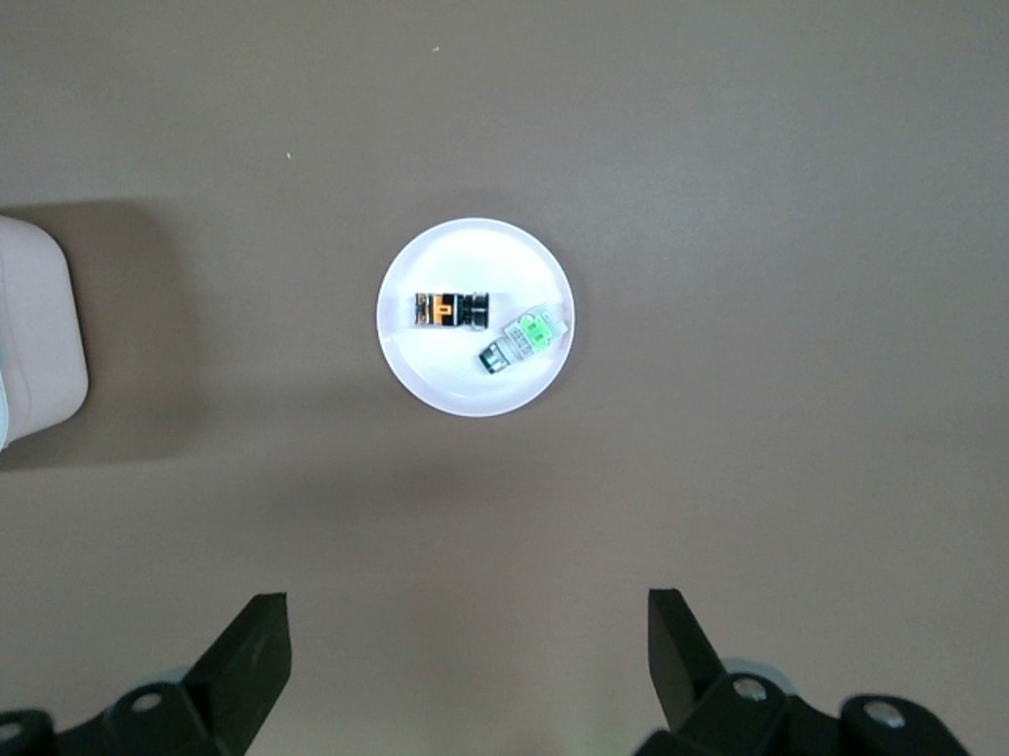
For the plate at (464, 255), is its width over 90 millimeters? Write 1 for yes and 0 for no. 1
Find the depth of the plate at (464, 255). 574 millimeters.
